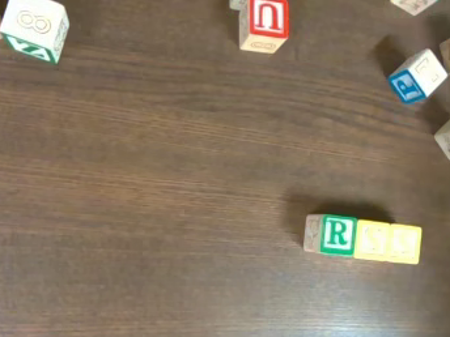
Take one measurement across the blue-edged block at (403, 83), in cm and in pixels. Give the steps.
Physical span ≈ 3.0 cm
Edge pixels: (396, 73), (415, 101)
Span in the image = √((415 - 396)² + (101 - 73)²) = 34 px
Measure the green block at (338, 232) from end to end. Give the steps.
Physical span ≈ 3.0 cm
Edge pixels: (336, 255), (340, 216)
Span in the image = √((340 - 336)² + (255 - 216)²) = 39 px
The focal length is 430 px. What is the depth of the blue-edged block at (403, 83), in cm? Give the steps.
Depth = focal length · physical span / span in the image = 430 · 3.0 / 34 = 37.9 cm
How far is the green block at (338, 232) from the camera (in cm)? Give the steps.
Depth = focal length · physical span / span in the image = 430 · 3.0 / 39 = 33.1 cm
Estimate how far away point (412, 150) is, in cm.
38.5
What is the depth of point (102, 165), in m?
0.301
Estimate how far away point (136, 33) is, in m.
0.309
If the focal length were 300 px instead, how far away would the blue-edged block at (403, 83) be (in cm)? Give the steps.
Depth = focal length · physical span / span in the image = 300 · 3.0 / 34 = 26.5 cm
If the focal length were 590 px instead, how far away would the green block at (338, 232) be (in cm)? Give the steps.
Depth = focal length · physical span / span in the image = 590 · 3.0 / 39 = 45.4 cm
